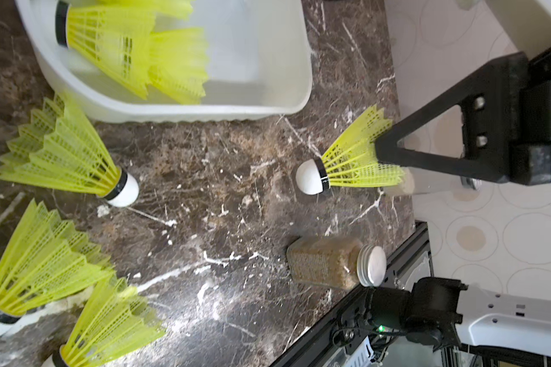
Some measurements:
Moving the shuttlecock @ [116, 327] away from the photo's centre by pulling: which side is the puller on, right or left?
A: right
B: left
B: left
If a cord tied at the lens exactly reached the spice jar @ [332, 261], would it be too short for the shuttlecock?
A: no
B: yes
A: no
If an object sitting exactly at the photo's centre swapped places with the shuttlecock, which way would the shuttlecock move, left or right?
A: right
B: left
A: right
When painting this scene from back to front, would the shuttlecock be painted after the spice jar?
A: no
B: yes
B: yes
